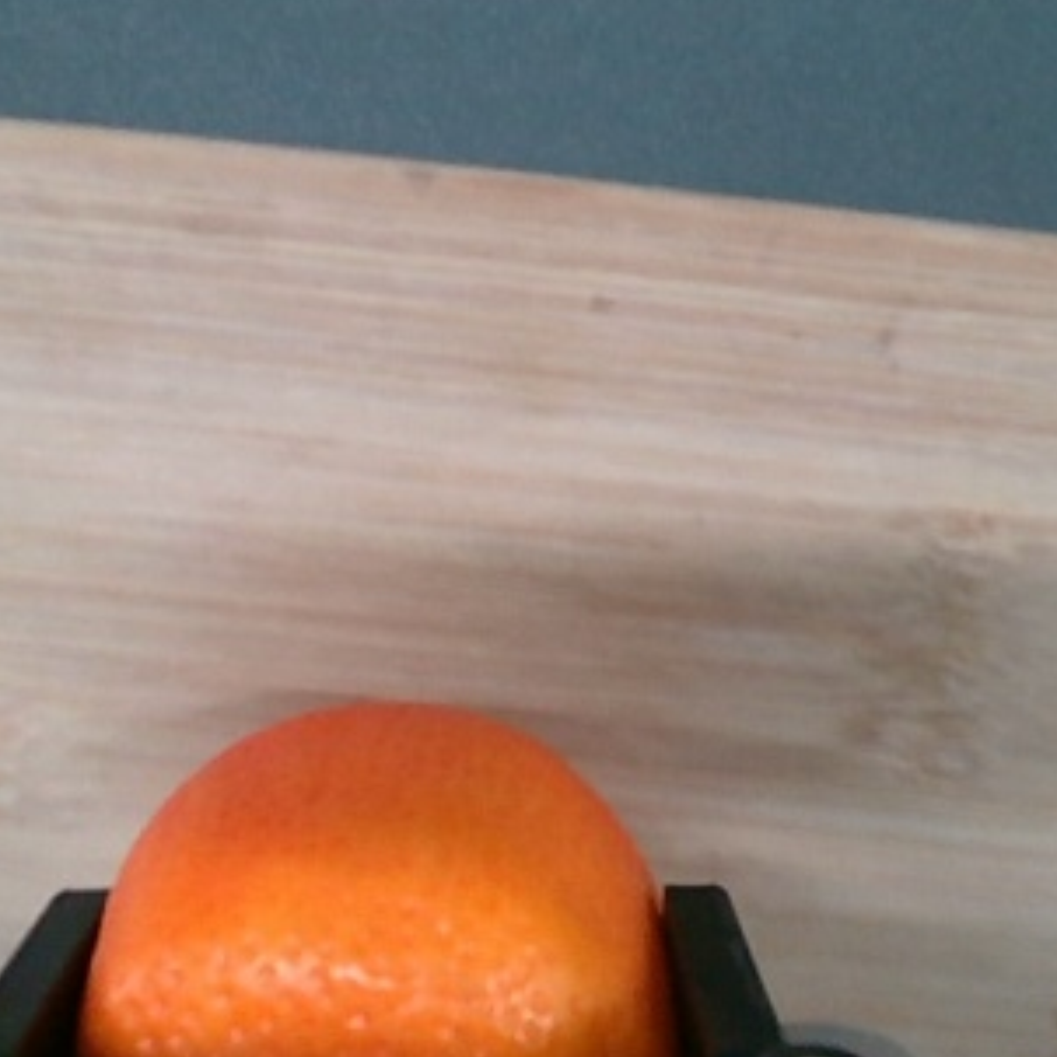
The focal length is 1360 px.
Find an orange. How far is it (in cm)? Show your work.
Position in the image: (379, 1048)
Edges: (85, 1011), (670, 1011)
Span in the image = 670 − 85 = 585 px
Real span ≈ 5.6 cm
Distance from the camera = focal length × real span ÷ span in the image = 1360 × 5.6 ÷ 585 = 13.0 cm
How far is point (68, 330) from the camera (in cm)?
17.0
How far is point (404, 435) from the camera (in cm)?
17.1
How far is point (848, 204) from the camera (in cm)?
17.6
